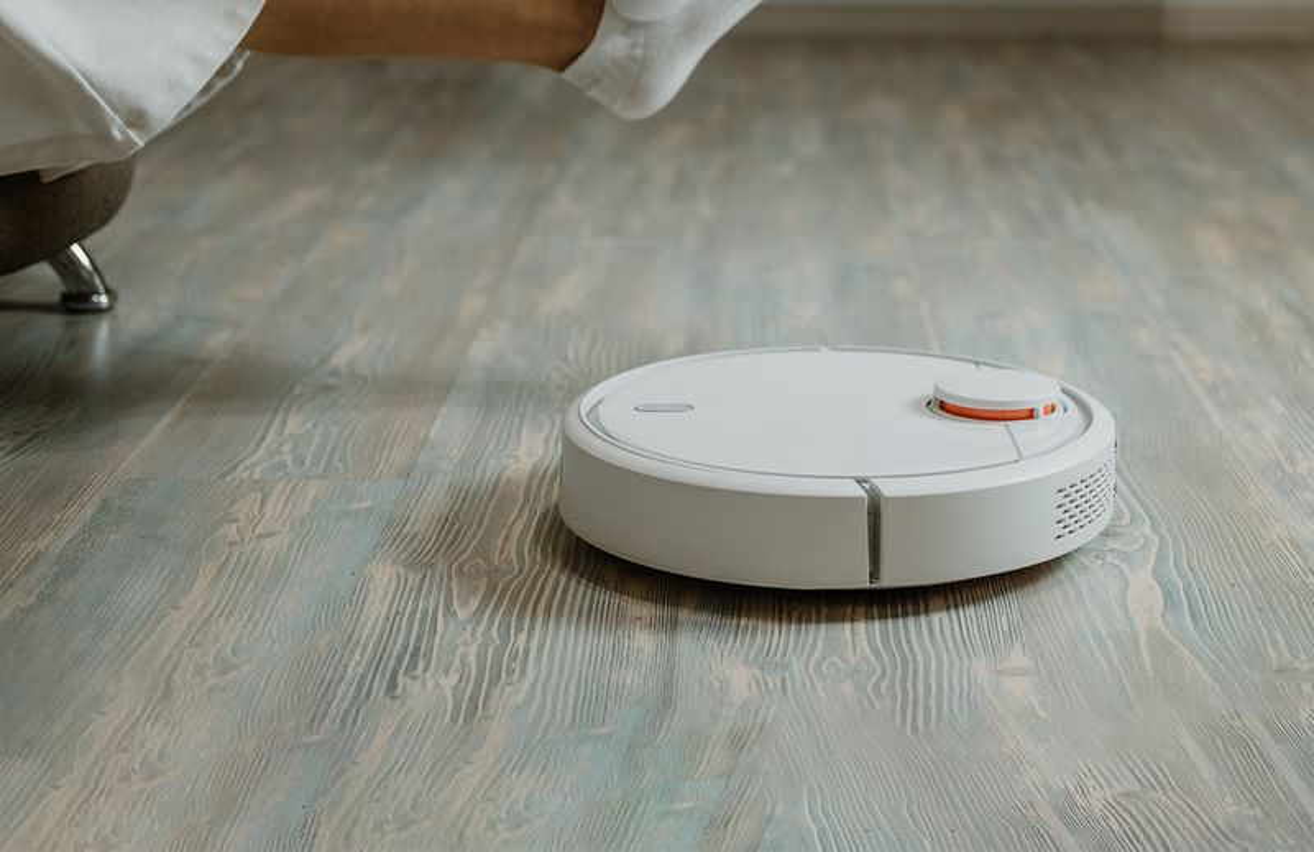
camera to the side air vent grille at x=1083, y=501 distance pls 1.58 m
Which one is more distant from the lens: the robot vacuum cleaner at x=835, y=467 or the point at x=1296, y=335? the point at x=1296, y=335
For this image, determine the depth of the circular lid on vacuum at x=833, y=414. 1.62 m
